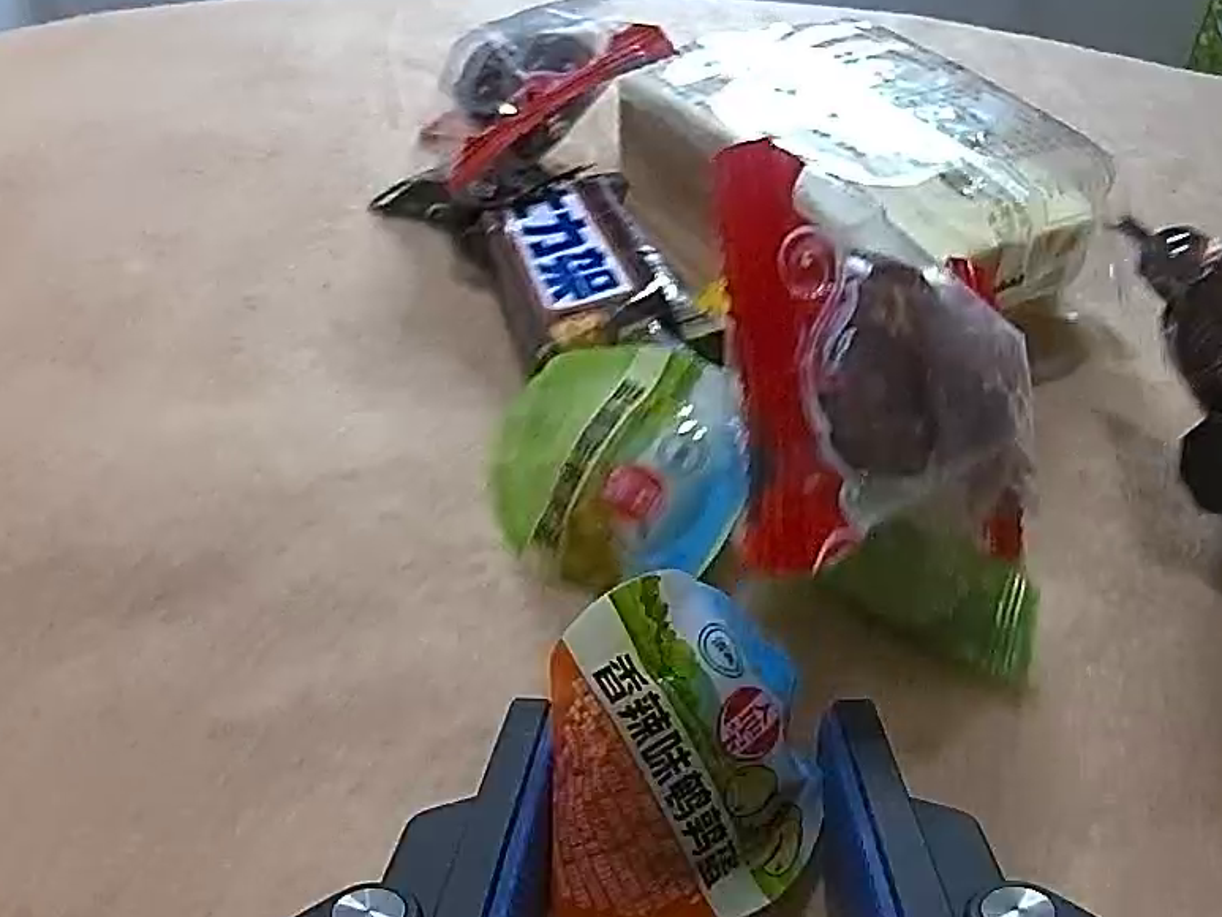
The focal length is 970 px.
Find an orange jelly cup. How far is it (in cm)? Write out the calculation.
Location: (677, 796)
Opposite edges: (551, 760), (795, 756)
Size in the image = √((795 - 551)² + (760 - 756)²) = 244 px
Actual size ≈ 2.6 cm
Distance = focal length · actual size / size in the image = 970 · 2.6 / 244 = 10.3 cm
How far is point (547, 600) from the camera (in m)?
0.146
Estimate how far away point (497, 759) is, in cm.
10.1
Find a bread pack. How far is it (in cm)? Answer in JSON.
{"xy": [871, 163], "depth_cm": 20.1}
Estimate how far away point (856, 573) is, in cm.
14.5
